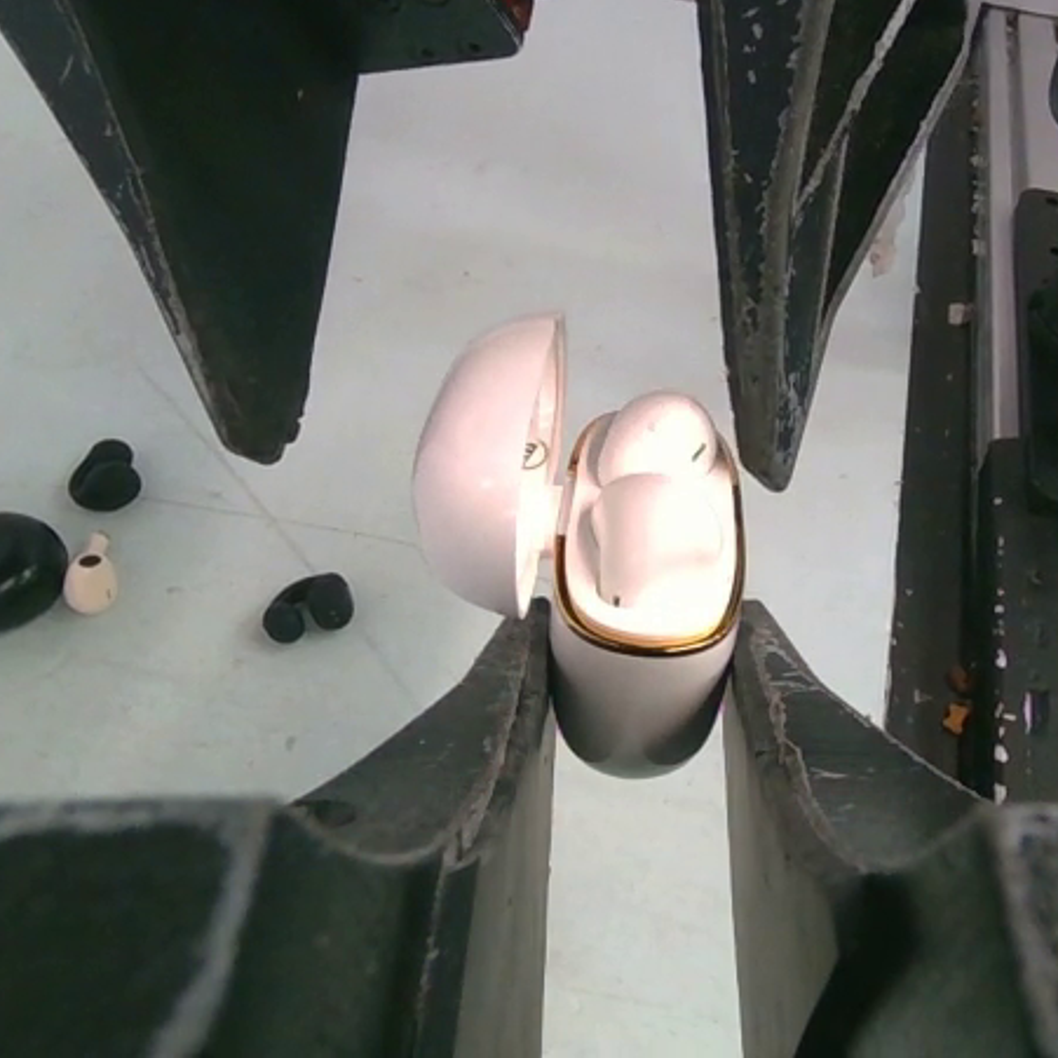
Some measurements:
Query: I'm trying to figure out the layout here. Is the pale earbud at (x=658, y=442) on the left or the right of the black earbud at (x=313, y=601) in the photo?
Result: Right.
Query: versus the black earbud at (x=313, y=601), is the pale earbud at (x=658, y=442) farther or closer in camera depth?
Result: Closer.
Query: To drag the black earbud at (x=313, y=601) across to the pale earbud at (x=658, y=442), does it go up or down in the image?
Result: Up.
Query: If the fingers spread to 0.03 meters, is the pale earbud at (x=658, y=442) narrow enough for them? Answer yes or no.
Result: Yes.
